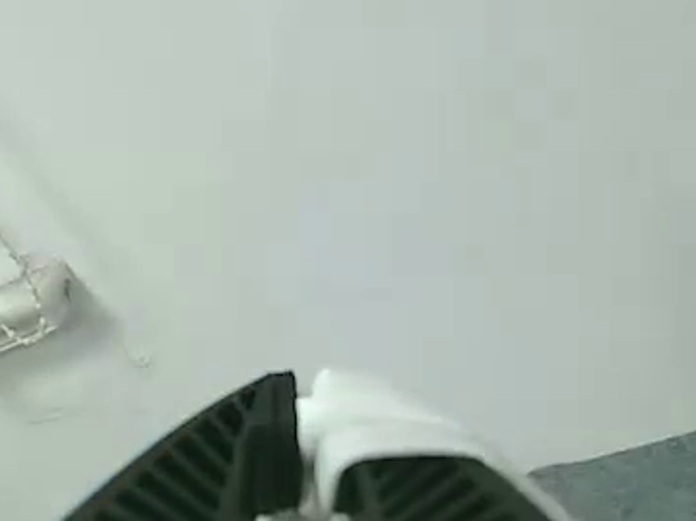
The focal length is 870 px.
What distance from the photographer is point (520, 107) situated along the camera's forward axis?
1.665 feet

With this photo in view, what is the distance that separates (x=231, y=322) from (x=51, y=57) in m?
0.21

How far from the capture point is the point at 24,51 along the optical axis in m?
0.54

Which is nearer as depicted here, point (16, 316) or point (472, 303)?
point (472, 303)

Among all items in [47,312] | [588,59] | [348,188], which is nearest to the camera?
[588,59]

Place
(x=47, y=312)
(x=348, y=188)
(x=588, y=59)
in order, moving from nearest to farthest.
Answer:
(x=588, y=59), (x=348, y=188), (x=47, y=312)

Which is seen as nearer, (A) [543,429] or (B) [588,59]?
(B) [588,59]

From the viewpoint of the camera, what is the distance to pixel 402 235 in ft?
1.78

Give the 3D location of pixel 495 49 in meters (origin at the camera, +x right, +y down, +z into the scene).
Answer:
(0.084, -0.121, 0.496)

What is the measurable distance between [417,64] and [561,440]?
0.893 feet

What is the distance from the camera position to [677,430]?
1.903ft

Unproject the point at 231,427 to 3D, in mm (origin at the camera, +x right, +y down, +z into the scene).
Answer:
(-16, 22, 118)

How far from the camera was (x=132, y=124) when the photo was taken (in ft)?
1.79

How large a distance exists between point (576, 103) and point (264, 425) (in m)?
0.43

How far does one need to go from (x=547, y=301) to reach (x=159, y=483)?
0.47 metres

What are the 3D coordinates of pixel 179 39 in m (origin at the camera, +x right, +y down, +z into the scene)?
(-0.100, -0.131, 0.518)

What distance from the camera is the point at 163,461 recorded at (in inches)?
4.21

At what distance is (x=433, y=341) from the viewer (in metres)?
0.57

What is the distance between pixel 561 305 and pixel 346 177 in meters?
0.16

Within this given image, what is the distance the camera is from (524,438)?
1.960 ft

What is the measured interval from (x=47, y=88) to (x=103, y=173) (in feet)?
0.20

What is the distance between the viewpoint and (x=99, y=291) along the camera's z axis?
0.61 m

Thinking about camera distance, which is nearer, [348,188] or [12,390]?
[348,188]
